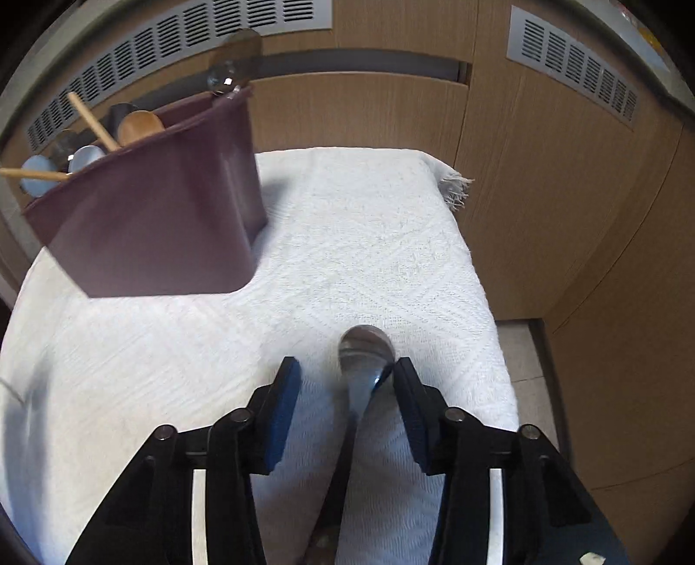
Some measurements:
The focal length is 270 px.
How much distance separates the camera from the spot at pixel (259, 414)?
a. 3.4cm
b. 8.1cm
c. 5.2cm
b
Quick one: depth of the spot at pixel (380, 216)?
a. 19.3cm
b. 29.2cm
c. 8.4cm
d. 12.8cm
a
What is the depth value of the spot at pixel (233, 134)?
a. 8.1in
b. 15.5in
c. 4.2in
c
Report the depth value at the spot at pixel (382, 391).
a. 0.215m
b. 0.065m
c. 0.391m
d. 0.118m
d
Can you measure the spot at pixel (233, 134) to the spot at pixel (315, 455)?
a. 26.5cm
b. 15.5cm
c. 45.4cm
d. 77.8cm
b
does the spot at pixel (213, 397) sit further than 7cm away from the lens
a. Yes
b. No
a
